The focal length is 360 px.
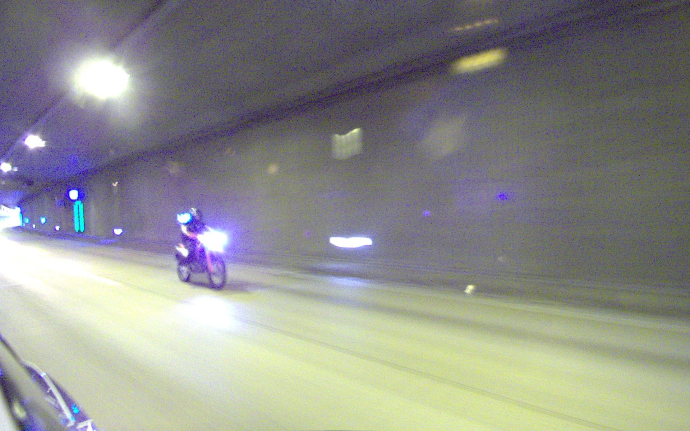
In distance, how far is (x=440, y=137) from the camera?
8.51m

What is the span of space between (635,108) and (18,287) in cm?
1324

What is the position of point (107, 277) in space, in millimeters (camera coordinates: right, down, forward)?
(-6406, 1702, 9879)

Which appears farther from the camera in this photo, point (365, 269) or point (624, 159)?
point (365, 269)

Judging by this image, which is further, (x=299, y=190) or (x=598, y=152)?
(x=299, y=190)

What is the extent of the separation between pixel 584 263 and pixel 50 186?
4842 cm

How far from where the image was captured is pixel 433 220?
8.69 metres

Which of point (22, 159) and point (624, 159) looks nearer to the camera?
point (624, 159)

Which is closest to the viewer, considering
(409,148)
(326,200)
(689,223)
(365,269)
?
(689,223)

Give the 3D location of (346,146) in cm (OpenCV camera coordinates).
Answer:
(20, -191, 1040)

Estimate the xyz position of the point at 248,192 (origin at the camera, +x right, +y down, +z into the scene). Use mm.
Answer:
(-3470, -802, 13620)

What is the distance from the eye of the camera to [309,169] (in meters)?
11.4

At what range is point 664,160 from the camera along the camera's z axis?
597 cm

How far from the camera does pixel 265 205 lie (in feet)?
42.5

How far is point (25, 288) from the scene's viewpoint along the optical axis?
8267mm

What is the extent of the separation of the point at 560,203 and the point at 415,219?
3166mm

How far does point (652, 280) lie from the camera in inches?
240

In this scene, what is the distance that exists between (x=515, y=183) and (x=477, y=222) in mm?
1123

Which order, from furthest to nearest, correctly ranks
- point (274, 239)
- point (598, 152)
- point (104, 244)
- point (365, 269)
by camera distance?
point (104, 244) → point (274, 239) → point (365, 269) → point (598, 152)

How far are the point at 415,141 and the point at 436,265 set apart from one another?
9.90 ft

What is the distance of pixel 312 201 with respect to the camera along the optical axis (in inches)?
447

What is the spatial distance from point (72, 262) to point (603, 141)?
1745 cm

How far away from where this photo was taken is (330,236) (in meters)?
10.9
